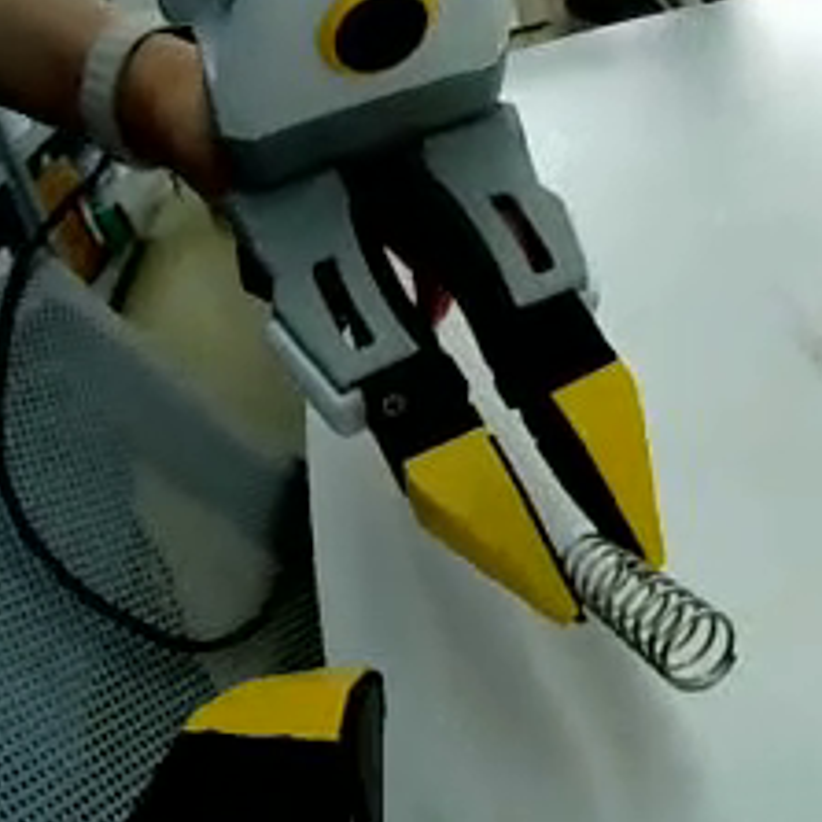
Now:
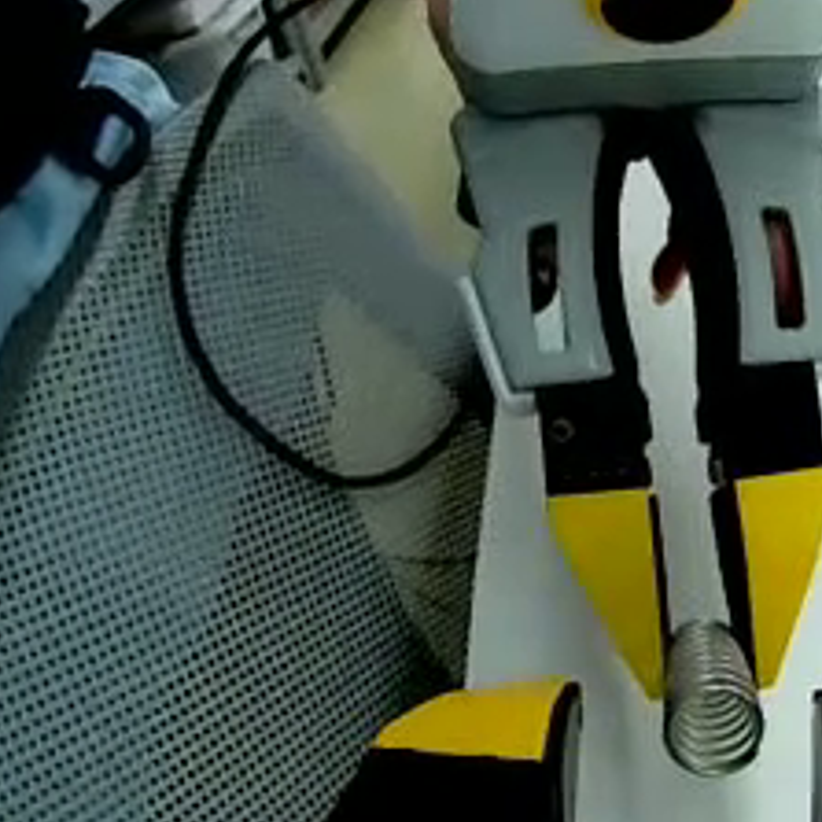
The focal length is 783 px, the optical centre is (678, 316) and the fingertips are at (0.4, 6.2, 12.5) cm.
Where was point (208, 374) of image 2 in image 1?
[41, 550]
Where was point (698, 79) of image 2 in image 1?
[415, 104]
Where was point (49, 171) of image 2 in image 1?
out of view
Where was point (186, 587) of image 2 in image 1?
[58, 751]
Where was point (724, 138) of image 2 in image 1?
[444, 157]
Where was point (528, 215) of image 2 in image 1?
[309, 257]
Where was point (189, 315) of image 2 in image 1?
[15, 492]
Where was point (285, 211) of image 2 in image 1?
[89, 389]
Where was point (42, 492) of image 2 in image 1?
out of view
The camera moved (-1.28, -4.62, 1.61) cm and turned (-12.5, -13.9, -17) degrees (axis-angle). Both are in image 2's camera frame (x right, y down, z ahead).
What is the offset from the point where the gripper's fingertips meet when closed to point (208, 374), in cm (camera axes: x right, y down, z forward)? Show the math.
Same point in image 1: (41, 550)
Lens distortion: noticeable, but triangulation still works here
Corrected for the turn = (41, 550) rotated by (12.5, 13.9, 17) degrees = (304, 216)
Parallax in y = 216 - 374 = -158 px
Pixels from centre = 216 - 316 = -100 px
Depth = (focal length · move down - pixels from centre · move ahead) / parallax = (783 · (-4.62) - (-100) · 1.61) / (-158) = (-3617.46 - (-161)) / (-158) = -3456.46 / (-158) = 21.9 cm
Right of the camera ≈ -15.1 cm
Down from the camera ≈ 1.9 cm
Offset = (right, down, depth) - fingertips = (-15.1, 1.9, 21.9) - (0.4, 6.2, 12.5) = (-15.5, -4.3, 9.4) cm
Between the fingers? no
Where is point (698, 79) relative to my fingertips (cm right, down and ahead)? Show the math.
Same point in image 1: (415, 104)
Lens distortion: too large to triangulate
Depth ≈ 15.0 cm
Right of the camera ≈ 0.4 cm
Down from the camera ≈ -4.7 cm
Offset = (right, down, depth) - fingertips = (0.4, -4.7, 15.0) - (0.4, 6.2, 12.5) = (0.0, -10.9, 2.5) cm
Between the fingers? no
